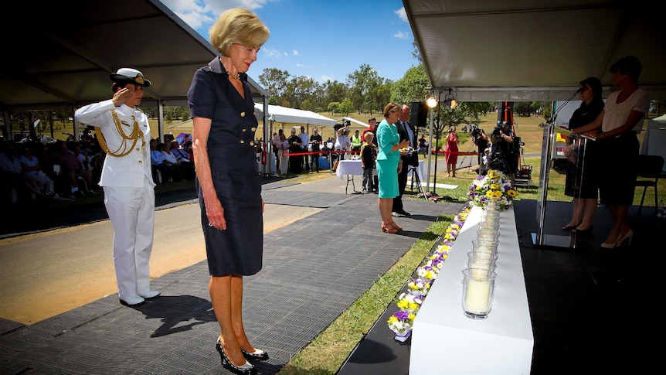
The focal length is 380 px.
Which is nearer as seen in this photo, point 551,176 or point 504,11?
point 551,176

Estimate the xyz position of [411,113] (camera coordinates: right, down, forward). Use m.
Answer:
(1.73, -1.64, 8.37)

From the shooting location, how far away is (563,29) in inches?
225

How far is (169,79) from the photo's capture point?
39.4 ft

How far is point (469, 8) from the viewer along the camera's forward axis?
536 centimetres

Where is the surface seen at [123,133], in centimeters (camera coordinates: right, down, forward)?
(-173, -45, 314)

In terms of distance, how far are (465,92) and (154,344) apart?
7.88 m

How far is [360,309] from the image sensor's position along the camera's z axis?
3.17m

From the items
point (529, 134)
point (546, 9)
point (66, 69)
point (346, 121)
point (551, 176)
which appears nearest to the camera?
point (551, 176)

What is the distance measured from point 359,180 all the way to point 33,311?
413 inches

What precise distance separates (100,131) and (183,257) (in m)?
2.14

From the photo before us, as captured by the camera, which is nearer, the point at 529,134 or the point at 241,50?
the point at 241,50

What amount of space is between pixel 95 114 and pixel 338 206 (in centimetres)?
528

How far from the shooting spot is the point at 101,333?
109 inches

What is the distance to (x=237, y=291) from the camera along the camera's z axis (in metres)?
2.29

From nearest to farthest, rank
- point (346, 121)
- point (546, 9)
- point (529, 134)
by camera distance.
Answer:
1. point (546, 9)
2. point (346, 121)
3. point (529, 134)

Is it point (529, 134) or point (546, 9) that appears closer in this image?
point (546, 9)

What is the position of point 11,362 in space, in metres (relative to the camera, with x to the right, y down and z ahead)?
(-2.02, 1.10, 2.38)

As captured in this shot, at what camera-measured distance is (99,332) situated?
278 centimetres

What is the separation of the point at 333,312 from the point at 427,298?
1.47 m

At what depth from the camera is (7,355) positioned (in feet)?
8.11

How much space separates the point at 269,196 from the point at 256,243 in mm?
7487

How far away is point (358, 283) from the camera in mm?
3750
